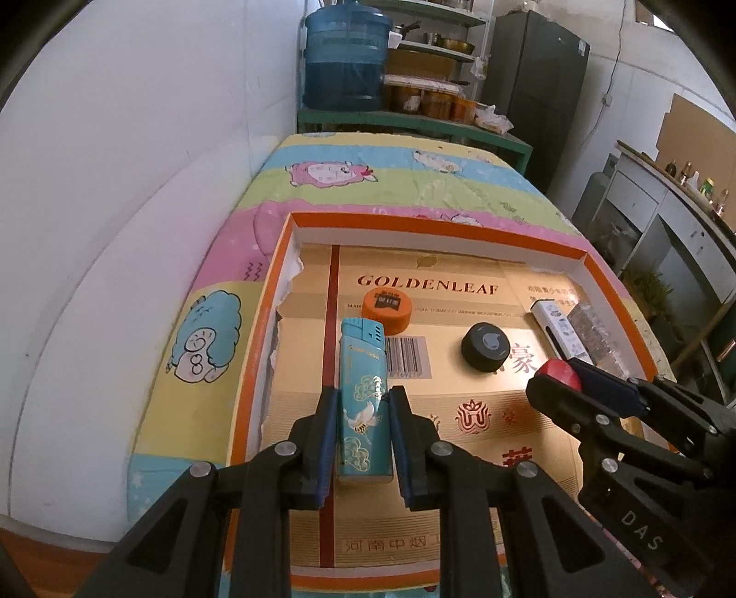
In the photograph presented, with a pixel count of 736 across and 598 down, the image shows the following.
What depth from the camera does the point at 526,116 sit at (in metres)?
1.281

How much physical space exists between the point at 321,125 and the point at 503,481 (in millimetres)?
955

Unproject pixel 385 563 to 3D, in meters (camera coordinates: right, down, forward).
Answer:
(0.010, 0.109, 0.092)

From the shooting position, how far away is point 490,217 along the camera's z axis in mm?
300

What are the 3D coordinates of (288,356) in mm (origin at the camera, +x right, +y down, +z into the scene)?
(-42, 19, 152)

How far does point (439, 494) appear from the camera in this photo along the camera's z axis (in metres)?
0.066

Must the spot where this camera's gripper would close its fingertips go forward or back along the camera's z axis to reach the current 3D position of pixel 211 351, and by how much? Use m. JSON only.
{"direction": "forward", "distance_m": 0.025}

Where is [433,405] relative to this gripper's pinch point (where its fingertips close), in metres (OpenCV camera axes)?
(0.036, 0.010, 0.012)

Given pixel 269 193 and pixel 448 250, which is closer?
pixel 448 250

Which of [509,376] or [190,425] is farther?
[509,376]

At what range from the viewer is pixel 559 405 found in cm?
10.3

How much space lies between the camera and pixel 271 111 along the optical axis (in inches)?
15.73

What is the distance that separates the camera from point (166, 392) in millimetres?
135

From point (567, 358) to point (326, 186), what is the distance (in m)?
0.307

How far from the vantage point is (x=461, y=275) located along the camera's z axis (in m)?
0.217

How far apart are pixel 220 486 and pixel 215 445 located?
0.068 m

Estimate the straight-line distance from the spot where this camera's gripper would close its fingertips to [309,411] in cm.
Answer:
2.9

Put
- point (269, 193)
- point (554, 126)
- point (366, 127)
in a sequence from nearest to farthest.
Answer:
point (269, 193), point (366, 127), point (554, 126)

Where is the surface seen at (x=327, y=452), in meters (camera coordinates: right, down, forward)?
(-0.012, 0.042, 0.084)

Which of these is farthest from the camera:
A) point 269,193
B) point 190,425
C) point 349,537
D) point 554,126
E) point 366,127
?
point 554,126

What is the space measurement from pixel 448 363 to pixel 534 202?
0.384 meters

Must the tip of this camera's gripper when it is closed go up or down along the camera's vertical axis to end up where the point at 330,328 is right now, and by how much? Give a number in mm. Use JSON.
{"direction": "up", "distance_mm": 30}

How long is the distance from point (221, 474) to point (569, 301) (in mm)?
284

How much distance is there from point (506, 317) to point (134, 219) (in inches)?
10.33

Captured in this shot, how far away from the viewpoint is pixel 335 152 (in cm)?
40.8

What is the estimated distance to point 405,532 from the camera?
10.3cm
